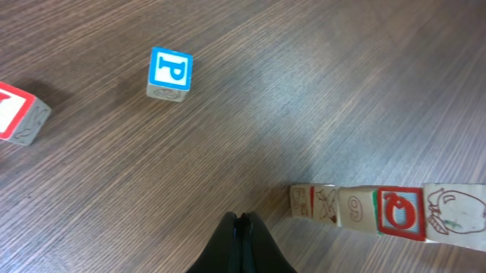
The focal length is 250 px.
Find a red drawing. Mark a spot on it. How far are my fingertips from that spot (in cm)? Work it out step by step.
Where the fingertips would meet: pixel (241, 224), depth ≈ 9.5 cm
Red drawing: pixel (452, 218), depth ≈ 12.2 cm
Ahead = object depth − fingertip depth = 12.2 − 9.5 = 2.7 cm
Right of the fingertips ≈ 10.6 cm
Down from the fingertips ≈ 0.7 cm
Distance = √(ahead² + right² + down²) = √(2.7² + 10.6² + 0.7²) = 11.0 cm
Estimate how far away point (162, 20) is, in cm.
21.7
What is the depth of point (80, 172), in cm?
17.5
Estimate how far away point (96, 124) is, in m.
0.18
